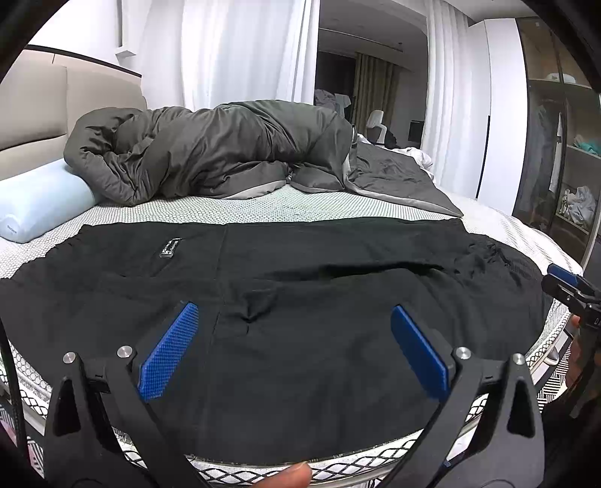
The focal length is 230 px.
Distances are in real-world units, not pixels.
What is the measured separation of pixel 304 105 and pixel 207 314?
98.5cm

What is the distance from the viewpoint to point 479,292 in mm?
292

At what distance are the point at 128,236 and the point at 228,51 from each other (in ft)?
7.012

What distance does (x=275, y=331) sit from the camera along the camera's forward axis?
22.1 centimetres

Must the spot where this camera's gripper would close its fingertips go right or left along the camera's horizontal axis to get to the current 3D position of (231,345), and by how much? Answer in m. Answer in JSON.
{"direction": "left", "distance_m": 0.061}

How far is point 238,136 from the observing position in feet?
2.442

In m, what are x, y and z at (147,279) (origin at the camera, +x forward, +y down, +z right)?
(0.272, 0.060, -0.207)

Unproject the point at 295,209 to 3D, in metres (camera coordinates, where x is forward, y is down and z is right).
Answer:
(0.676, -0.082, 0.001)

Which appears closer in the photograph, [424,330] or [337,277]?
[424,330]

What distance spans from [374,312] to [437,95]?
120.22 inches

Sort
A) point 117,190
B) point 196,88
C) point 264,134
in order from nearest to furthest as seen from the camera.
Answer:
1. point 117,190
2. point 264,134
3. point 196,88

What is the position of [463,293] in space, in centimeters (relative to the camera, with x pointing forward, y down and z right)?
(29.2, 9.3, 27.6)

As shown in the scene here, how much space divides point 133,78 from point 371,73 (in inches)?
177.56

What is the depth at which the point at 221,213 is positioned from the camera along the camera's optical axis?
599mm

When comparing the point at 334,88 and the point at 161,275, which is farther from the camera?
the point at 334,88

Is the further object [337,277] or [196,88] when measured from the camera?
[196,88]

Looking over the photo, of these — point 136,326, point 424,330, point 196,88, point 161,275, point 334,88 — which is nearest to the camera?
point 424,330

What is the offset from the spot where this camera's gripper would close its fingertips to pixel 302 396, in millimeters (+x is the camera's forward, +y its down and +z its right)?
(22, 93, 7)

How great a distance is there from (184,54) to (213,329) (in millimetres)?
2399

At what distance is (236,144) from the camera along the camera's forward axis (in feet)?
2.430

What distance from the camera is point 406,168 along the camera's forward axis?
44.86 inches

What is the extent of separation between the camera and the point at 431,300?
281 millimetres

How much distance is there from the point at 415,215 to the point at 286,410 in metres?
0.758

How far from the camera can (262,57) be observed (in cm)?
162.9

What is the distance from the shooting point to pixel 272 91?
178.9cm

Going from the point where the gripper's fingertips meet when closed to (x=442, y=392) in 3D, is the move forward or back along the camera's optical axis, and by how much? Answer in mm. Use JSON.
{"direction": "back", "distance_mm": 79}

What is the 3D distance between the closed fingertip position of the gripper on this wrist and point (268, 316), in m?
0.126
